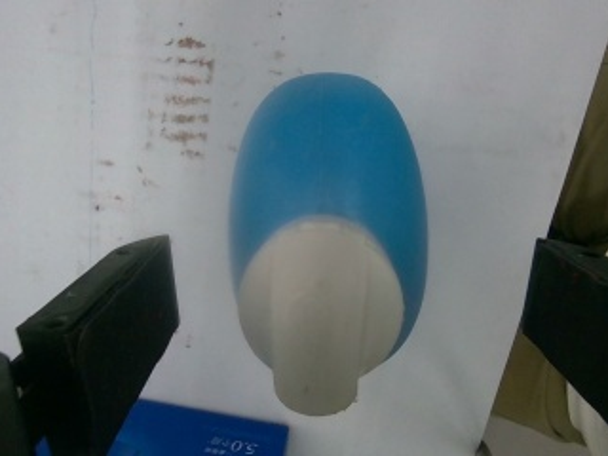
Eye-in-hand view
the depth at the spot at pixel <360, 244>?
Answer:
7.4 cm
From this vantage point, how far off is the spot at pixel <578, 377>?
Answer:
8.0 cm
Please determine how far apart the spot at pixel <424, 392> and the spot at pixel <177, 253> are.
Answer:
19.7 cm
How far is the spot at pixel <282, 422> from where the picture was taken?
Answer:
30.3 cm
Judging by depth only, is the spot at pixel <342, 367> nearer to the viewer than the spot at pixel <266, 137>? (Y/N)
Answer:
Y
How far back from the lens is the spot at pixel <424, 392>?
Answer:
28.8 cm
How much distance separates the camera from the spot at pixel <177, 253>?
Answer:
28.2 cm
